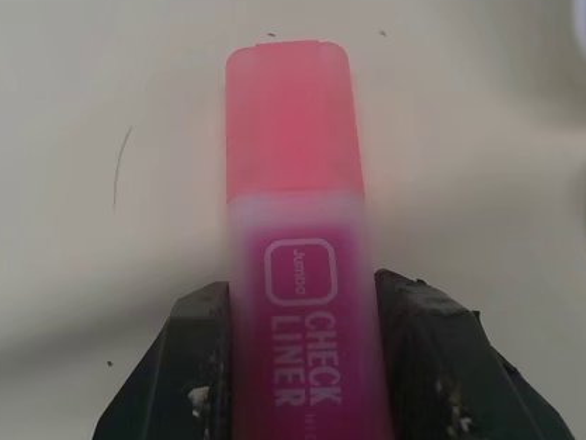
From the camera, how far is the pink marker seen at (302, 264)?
8.6 cm, roughly.
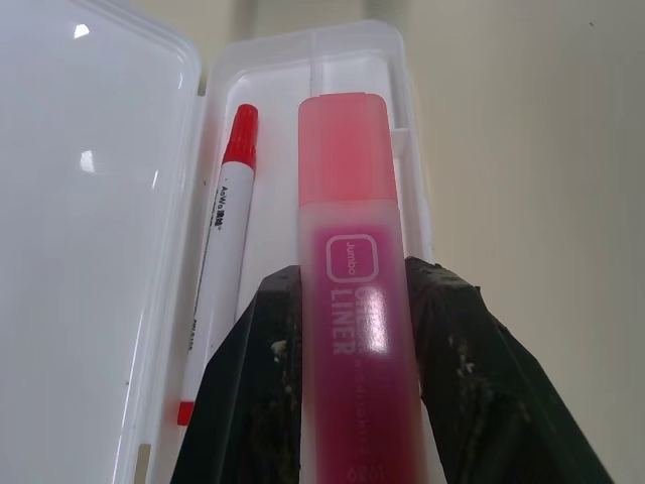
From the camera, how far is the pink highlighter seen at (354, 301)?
8.8 cm, roughly.
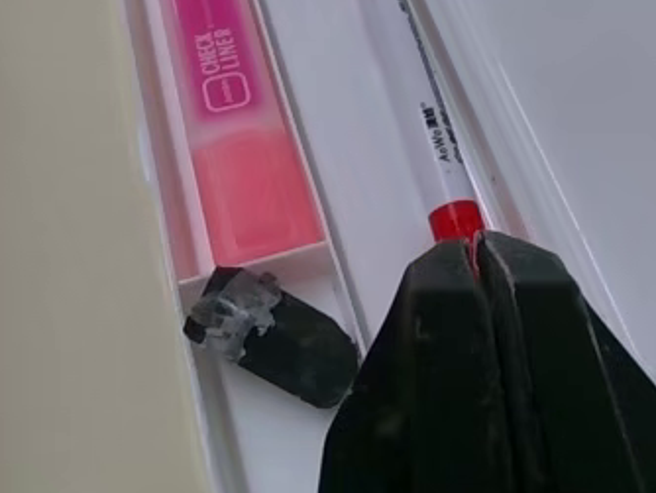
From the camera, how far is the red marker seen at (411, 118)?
20.2 cm, roughly.
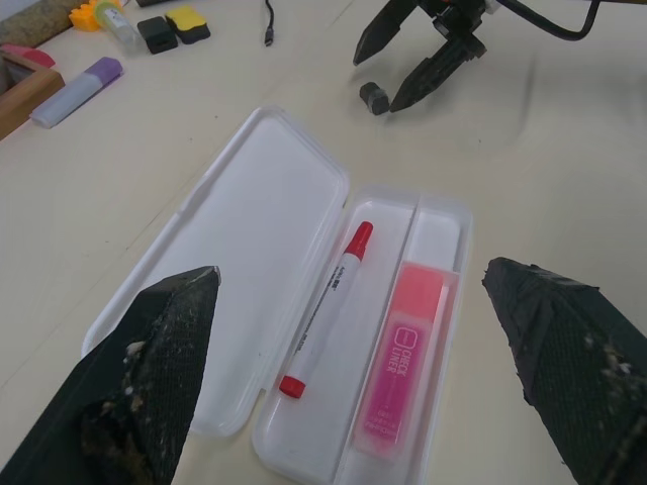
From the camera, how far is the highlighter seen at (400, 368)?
21.5 cm, roughly.
